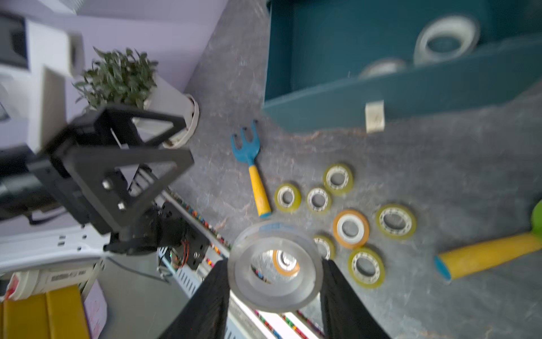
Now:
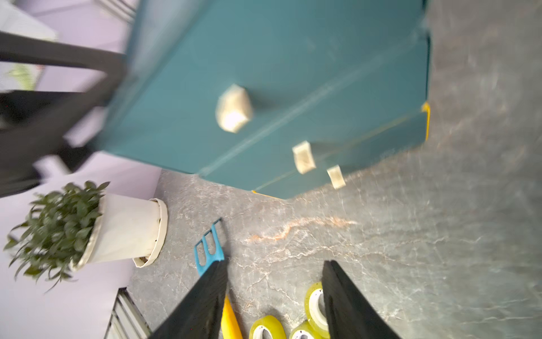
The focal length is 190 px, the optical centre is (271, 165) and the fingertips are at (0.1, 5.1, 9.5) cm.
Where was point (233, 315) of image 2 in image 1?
[260, 182]
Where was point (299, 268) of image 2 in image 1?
[321, 158]
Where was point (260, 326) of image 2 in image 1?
[285, 187]
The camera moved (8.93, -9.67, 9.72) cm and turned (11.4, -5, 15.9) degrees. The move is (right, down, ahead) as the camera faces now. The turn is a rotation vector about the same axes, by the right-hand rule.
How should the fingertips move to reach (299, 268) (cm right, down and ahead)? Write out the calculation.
In image 1: (321, 158)
Lens distortion: small, but non-square pixels can throw off triangulation
Estimated depth ≈ 24.8 cm
Right of the camera ≈ 3.7 cm
Down from the camera ≈ 12.5 cm
Offset = (right, down, depth) − fingertips = (3.7, 12.5, 24.8) − (0.1, 5.1, 9.5) = (3.6, 7.4, 15.3) cm
Between the fingers? no
